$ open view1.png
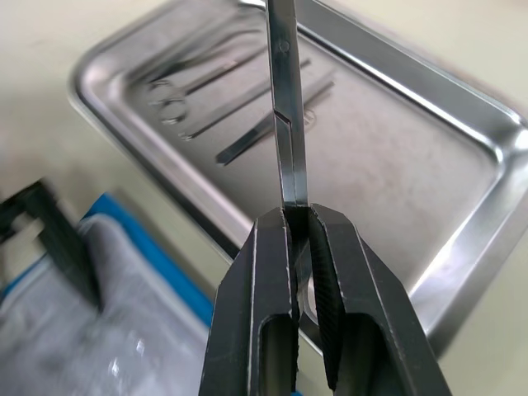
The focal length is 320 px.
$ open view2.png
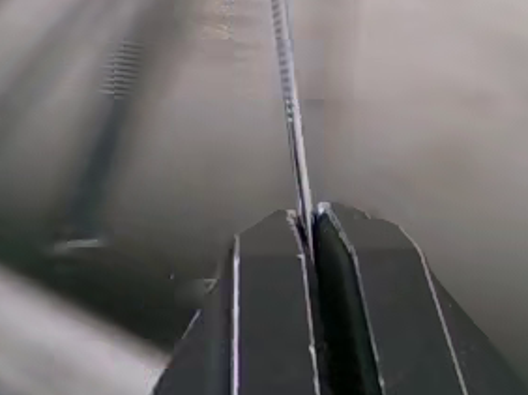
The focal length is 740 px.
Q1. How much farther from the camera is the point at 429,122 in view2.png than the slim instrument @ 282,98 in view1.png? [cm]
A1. 8.0 centimetres

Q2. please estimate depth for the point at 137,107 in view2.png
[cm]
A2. 19.0 centimetres

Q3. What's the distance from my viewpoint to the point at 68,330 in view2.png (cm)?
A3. 16.6 centimetres

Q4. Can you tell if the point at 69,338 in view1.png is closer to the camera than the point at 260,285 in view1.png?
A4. no

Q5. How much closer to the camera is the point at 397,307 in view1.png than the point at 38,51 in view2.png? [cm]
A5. 15.0 centimetres

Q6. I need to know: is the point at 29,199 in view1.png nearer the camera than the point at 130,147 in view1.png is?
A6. yes

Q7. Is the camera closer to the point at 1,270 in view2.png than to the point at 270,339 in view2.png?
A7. no

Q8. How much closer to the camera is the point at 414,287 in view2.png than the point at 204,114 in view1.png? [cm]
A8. 18.3 centimetres

